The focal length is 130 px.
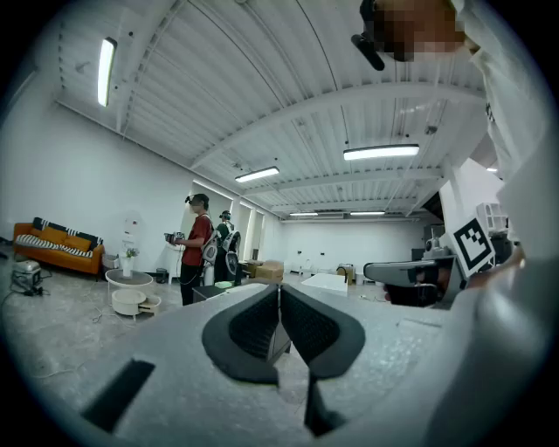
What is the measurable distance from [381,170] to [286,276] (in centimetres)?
457.9

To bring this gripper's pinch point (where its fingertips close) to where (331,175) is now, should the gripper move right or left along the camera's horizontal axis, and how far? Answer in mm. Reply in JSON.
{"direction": "right", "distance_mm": 1260}

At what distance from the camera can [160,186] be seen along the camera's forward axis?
2450mm

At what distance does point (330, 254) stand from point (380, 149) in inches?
163.39

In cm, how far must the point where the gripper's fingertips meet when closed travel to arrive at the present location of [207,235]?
156.0

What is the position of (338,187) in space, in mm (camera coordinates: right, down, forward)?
(1689, -945, 3589)

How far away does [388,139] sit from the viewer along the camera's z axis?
1.631 metres

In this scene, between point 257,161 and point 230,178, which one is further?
point 230,178

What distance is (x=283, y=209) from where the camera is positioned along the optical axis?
549.3 centimetres

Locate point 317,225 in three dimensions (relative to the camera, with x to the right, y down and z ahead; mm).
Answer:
(1525, 248, 5281)

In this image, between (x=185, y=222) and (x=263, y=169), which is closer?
(x=263, y=169)

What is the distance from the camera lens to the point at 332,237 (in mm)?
4990

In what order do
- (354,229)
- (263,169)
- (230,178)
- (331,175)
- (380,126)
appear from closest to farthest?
(380,126) → (263,169) → (331,175) → (230,178) → (354,229)

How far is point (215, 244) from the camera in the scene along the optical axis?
4.828 ft

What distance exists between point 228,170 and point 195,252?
2.735 meters

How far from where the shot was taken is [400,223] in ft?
13.241

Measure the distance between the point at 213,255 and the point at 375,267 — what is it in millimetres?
1626

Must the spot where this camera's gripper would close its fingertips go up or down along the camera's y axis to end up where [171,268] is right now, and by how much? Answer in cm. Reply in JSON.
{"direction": "down", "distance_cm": 102.6}

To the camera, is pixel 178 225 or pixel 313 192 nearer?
pixel 178 225

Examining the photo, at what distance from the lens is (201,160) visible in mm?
2613

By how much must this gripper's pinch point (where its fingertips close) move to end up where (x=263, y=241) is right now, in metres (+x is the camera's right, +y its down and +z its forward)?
(-0.732, 0.873, 5.399)

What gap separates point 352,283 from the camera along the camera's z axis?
430.2cm

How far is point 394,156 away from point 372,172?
2.102ft

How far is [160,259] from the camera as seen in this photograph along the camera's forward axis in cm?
242.2

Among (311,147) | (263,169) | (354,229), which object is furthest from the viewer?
(354,229)

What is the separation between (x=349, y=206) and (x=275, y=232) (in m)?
3.263

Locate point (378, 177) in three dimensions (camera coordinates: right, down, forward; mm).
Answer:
(2215, -949, 2492)
